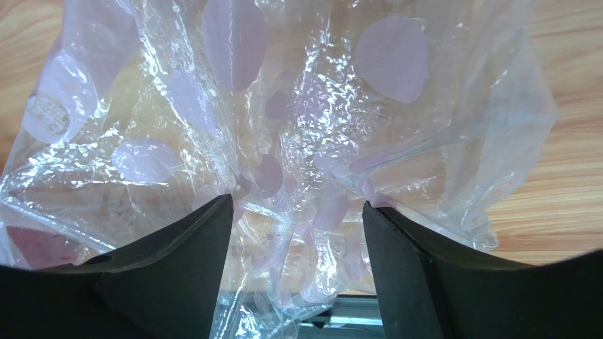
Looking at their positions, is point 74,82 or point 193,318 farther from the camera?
point 74,82

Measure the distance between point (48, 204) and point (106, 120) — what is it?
87 mm

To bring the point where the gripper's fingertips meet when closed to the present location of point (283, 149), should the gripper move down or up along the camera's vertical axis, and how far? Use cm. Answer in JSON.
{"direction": "up", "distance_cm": 2.7}

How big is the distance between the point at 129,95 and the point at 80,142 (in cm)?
4.9

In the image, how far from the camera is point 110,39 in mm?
147

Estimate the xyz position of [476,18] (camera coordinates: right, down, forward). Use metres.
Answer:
(0.070, -0.059, 0.117)

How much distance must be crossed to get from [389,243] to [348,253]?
0.103 meters

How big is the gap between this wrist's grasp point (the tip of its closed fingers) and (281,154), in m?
0.029

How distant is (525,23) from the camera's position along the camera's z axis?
115 millimetres

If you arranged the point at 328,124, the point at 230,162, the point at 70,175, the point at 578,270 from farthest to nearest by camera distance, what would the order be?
the point at 70,175 > the point at 230,162 > the point at 328,124 > the point at 578,270

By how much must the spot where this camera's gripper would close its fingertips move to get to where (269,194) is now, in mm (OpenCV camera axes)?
(-16, -2, 28)

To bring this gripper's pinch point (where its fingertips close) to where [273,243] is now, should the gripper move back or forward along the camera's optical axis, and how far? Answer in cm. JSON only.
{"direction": "forward", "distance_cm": 5.7}

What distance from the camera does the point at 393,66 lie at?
13.2cm

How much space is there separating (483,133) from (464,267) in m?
0.105

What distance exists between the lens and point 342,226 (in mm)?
190

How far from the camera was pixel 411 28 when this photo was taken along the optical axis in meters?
0.123

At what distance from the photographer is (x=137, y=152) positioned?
0.182 meters

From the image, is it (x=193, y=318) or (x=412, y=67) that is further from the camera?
(x=412, y=67)

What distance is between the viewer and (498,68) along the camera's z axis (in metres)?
0.126

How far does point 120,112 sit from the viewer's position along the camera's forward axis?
171 mm

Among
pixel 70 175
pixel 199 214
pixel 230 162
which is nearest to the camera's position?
pixel 199 214

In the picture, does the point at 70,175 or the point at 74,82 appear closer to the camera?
the point at 74,82

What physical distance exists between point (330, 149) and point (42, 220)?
207 mm

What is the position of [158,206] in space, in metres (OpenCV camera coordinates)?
(-0.092, 0.025, 0.201)

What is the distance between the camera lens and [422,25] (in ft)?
0.399

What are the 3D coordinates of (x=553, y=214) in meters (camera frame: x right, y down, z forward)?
(0.143, 0.026, 0.168)

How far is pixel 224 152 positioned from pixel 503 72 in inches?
5.43
